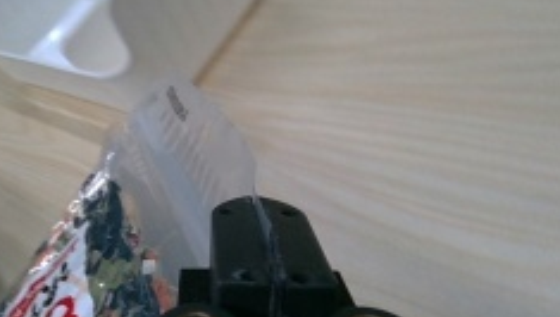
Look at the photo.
Which is closer to the camera if you compare the point at (60, 22) and the point at (265, 10)?
[a] the point at (60, 22)
[b] the point at (265, 10)
[b] the point at (265, 10)
distance from the point at (384, 258) to the point at (265, 10)?
[a] 20.7 centimeters
[b] 9.4 centimeters
[a] 20.7 centimeters
distance camera the point at (313, 156)
[a] 5.4 centimeters
[b] 26.9 centimeters
[c] 9.2 centimeters
[d] 15.7 centimeters
[b] 26.9 centimeters
how far away is the point at (313, 156) from the point at (256, 29)
[a] 8.1 centimeters
[b] 12.3 centimeters
[c] 18.7 centimeters
[b] 12.3 centimeters
Tell me which of the point at (270, 146) and the point at (384, 258) is more distant from the lens.
[a] the point at (384, 258)
[b] the point at (270, 146)
[b] the point at (270, 146)
Is the point at (256, 29) out past 70 centimeters from the camera?
[a] Yes
[b] No
[b] No
Distance, the point at (60, 22) to the point at (84, 25)?
[a] 9.6 centimeters
[b] 18.0 centimeters
[b] 18.0 centimeters
